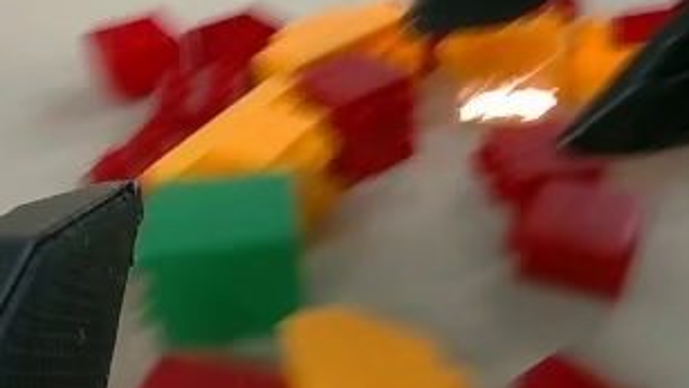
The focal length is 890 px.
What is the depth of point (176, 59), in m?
0.34
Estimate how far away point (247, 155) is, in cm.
25.3
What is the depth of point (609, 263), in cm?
23.0
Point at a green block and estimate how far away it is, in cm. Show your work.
Location: (221, 238)
Edges: (214, 180), (224, 342)
Size in pixels = √((224 - 214)² + (342 - 180)²) = 162 px
True size ≈ 4.2 cm
Depth = focal length · true size / size in pixels = 890 · 4.2 / 162 = 23.1 cm
